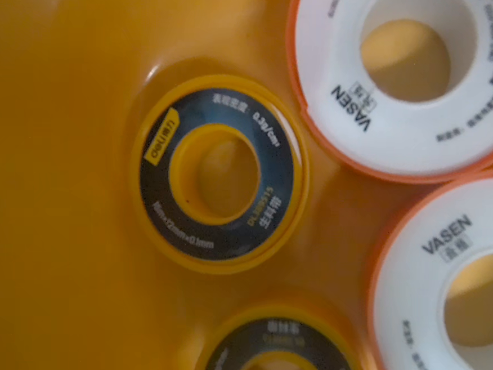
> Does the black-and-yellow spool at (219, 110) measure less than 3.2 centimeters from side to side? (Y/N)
N.
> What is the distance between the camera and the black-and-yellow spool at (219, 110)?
11.0 centimeters.
